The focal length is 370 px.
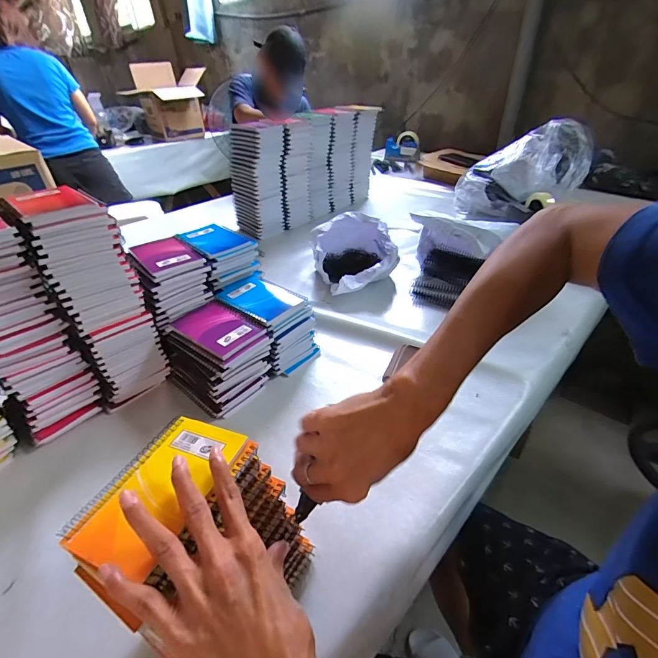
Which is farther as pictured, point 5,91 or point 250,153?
point 5,91

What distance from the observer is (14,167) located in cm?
100.2

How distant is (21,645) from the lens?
0.335m

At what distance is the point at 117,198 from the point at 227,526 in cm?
257.9

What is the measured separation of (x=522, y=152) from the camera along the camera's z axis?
1.034m

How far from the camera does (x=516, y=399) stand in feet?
1.767

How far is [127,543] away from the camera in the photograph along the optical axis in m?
0.265

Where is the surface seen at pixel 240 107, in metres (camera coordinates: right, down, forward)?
(-0.354, -0.885, 1.458)

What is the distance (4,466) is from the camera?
489 millimetres

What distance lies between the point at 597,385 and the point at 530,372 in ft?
4.479

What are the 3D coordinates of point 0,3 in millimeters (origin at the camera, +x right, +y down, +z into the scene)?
(-1549, -1537, 1726)

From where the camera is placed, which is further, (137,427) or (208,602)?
(137,427)

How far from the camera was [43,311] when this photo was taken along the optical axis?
0.477 m

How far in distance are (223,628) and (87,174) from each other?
2.559m

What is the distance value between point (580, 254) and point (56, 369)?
2.087ft

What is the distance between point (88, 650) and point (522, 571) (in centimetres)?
51.2

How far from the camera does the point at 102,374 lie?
526 millimetres

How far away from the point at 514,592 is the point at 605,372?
1562 millimetres

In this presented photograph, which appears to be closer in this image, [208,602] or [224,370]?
[208,602]

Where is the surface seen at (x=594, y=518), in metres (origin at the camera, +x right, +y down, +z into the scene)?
(0.917, 0.655, 1.260)

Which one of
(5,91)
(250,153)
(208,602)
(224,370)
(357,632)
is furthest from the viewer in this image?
(5,91)

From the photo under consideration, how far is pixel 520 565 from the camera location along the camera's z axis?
1.703 ft

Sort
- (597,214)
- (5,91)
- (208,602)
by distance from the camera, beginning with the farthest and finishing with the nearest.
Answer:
(5,91) → (597,214) → (208,602)
